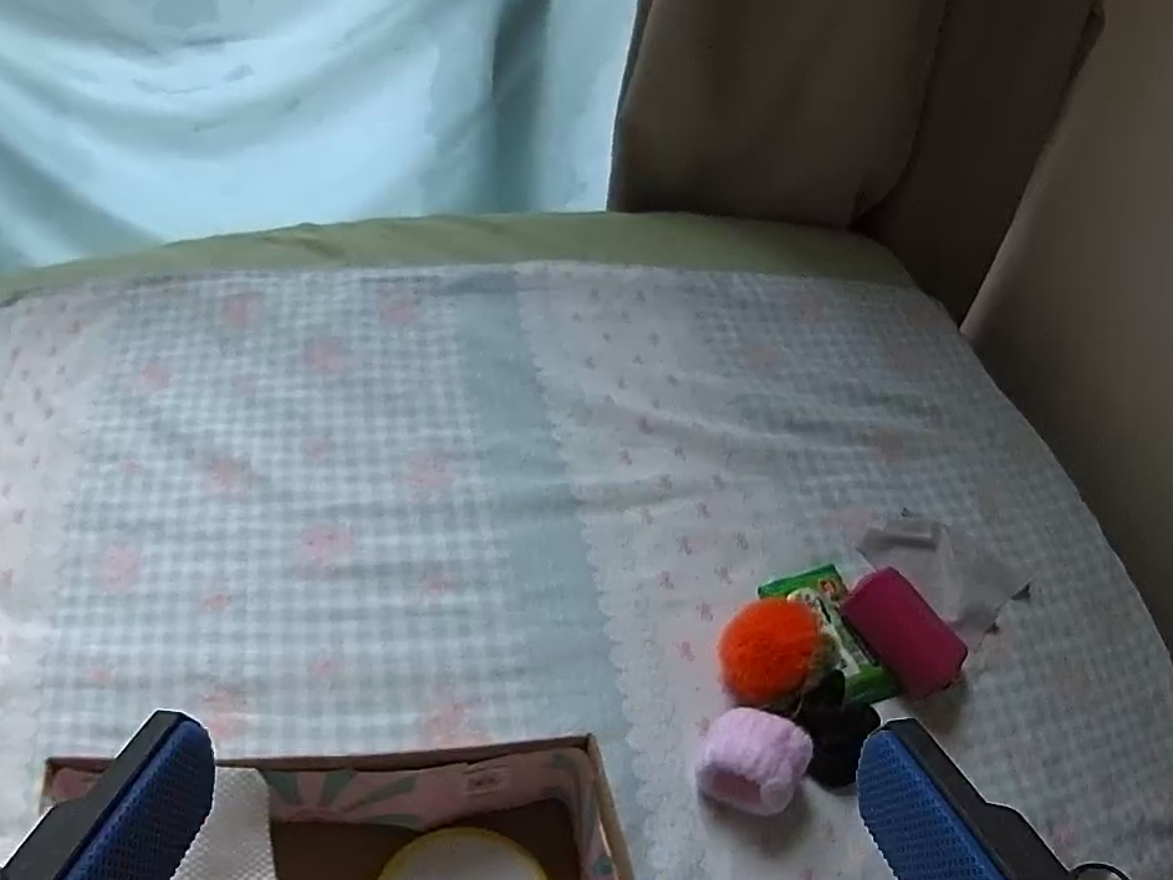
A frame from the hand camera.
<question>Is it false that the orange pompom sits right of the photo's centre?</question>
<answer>No</answer>
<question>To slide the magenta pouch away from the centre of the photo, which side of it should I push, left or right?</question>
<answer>Left</answer>
